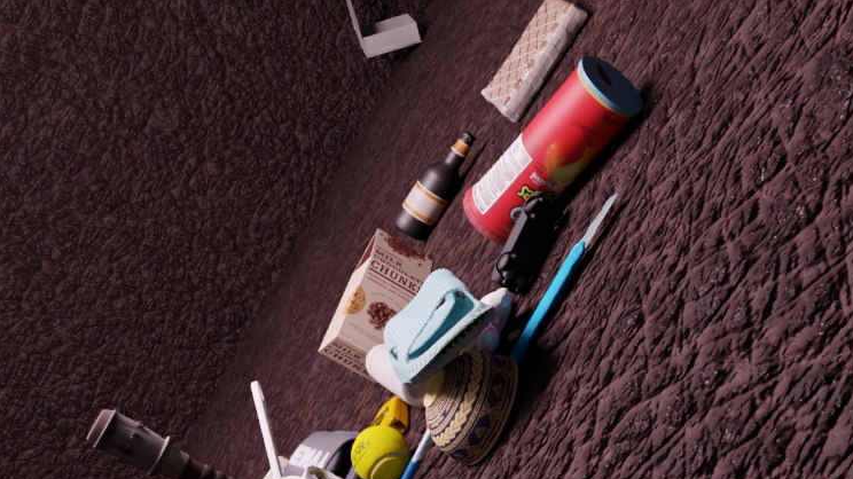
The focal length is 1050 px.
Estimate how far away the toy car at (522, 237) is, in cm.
112.6
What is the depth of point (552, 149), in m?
1.104
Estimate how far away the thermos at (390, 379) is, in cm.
129.4
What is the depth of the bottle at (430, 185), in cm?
164.5
